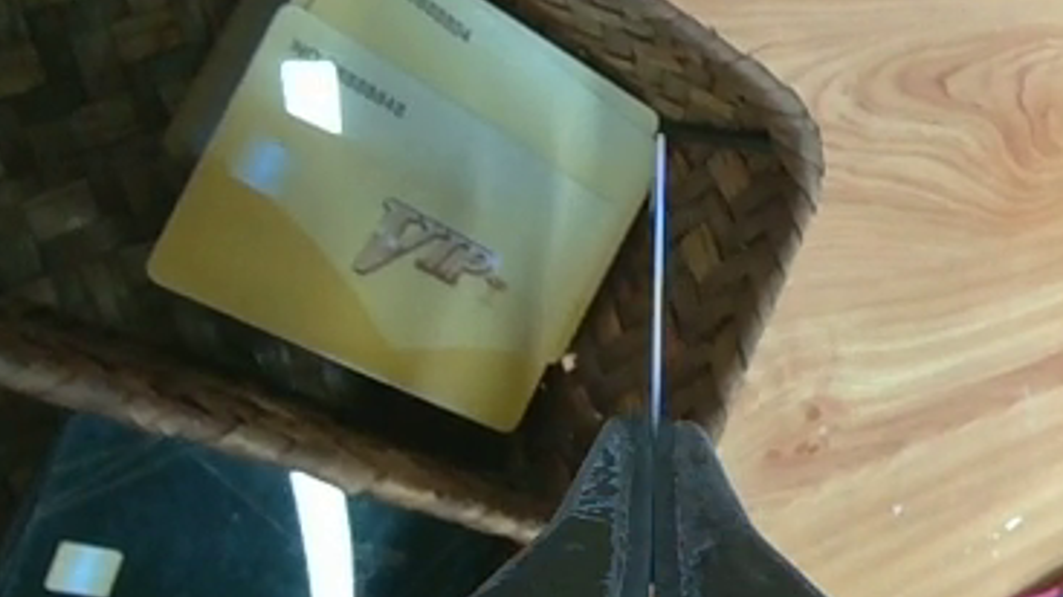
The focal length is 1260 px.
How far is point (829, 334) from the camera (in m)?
0.376
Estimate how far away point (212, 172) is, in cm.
21.6
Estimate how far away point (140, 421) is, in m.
0.171
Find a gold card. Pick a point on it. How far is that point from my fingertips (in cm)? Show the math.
Where the fingertips would meet: pixel (653, 440), depth ≈ 14.9 cm
Gold card: pixel (383, 236), depth ≈ 23.8 cm
Ahead = object depth - fingertip depth = 23.8 - 14.9 = 8.9 cm
Right of the fingertips ≈ -5.2 cm
Down from the fingertips ≈ -2.8 cm
Straight-line distance = √(ahead² + right² + down²) = √(8.9² + (-5.2)² + (-2.8)²) = 10.7 cm
